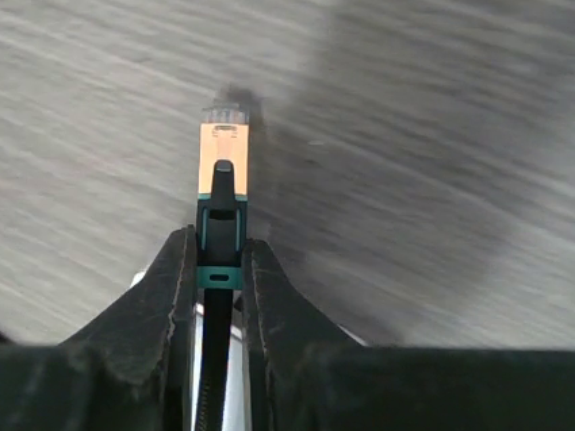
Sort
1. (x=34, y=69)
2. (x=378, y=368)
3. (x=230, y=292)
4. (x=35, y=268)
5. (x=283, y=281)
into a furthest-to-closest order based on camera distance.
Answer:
(x=35, y=268) → (x=34, y=69) → (x=230, y=292) → (x=283, y=281) → (x=378, y=368)

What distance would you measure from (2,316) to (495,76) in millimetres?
188

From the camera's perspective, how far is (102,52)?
151 millimetres

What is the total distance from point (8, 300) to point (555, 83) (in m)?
0.19

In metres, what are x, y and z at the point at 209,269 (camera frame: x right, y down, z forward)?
(-0.018, 0.012, 0.129)

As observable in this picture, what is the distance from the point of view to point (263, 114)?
14.4 centimetres

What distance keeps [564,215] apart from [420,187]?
0.03 metres

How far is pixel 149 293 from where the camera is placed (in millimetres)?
100

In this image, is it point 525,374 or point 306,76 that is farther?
point 306,76

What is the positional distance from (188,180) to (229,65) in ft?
0.12

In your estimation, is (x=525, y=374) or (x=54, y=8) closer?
(x=525, y=374)

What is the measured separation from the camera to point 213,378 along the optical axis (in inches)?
4.96

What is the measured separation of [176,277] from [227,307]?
2.4 centimetres

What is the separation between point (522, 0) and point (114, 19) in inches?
3.77

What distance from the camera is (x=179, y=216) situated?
166 millimetres

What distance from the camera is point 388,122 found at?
135mm

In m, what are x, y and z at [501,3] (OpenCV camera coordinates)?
(0.042, -0.042, 0.117)

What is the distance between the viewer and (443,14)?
0.12 metres

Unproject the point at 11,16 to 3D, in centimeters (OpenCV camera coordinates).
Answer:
(-7.8, -5.6, 15.5)

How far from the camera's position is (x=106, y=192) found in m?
0.17

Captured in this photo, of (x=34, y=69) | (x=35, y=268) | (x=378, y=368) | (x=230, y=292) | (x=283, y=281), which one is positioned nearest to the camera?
(x=378, y=368)

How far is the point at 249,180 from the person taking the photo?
0.15m

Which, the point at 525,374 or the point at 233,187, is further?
the point at 233,187
